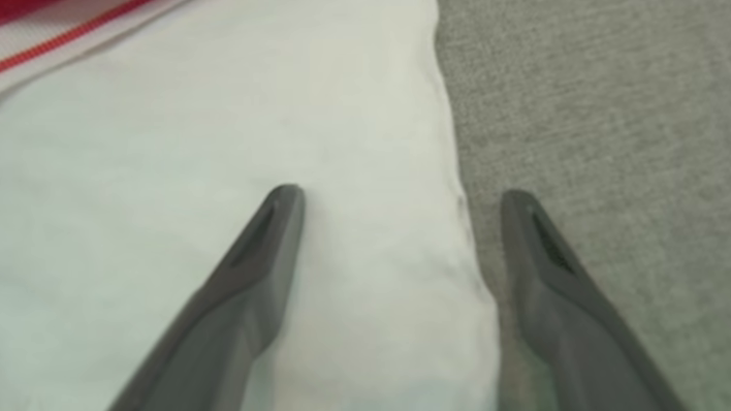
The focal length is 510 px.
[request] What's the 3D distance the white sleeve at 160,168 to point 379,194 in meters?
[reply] About 0.047m apart.
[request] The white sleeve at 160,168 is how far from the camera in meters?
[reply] Roughly 0.109m from the viewpoint.
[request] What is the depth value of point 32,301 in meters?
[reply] 0.104m.
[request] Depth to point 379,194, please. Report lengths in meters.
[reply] Roughly 0.098m from the viewpoint.
